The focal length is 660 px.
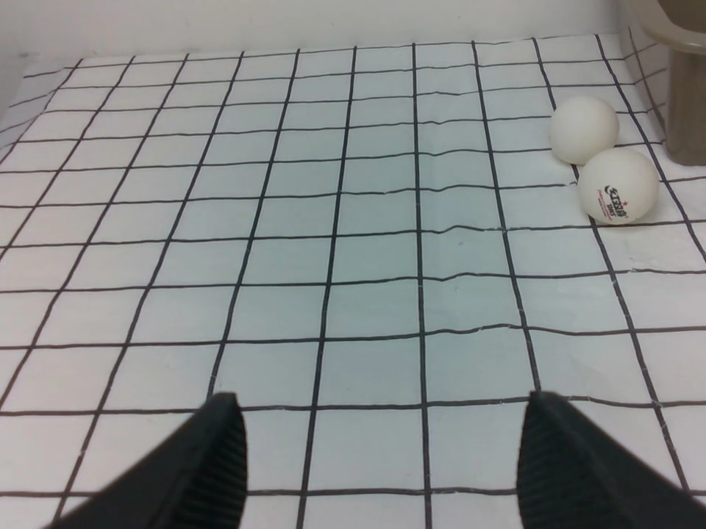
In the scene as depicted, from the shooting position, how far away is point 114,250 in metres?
0.355

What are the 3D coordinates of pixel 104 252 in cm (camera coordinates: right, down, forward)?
(-13.1, -0.6, 35.5)

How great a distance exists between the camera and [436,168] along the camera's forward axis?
15.31 inches

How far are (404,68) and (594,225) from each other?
20.8 cm

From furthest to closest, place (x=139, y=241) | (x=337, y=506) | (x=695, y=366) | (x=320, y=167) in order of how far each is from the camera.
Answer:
(x=320, y=167) > (x=139, y=241) > (x=695, y=366) > (x=337, y=506)

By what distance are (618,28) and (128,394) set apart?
42.6cm

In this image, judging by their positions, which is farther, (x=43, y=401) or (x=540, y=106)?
(x=540, y=106)

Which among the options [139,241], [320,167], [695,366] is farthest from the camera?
[320,167]

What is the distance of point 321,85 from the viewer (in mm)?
474

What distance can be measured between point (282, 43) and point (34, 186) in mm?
217

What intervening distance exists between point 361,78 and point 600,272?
0.240 meters

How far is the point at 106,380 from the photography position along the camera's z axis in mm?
290

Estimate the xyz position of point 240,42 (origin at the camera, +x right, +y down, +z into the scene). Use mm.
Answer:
(-87, -172, 518)

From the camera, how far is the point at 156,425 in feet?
0.887

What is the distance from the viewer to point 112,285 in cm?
33.5

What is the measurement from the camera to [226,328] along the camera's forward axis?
30.7 centimetres

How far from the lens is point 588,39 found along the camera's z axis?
495mm

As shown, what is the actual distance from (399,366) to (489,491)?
0.065 m

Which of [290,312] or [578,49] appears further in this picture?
[578,49]

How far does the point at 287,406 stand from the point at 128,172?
21.0 centimetres

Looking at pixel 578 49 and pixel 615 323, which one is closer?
pixel 615 323

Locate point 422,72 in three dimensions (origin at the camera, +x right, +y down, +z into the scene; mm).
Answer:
(50, -138, 477)

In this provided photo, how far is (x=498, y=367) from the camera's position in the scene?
278 mm
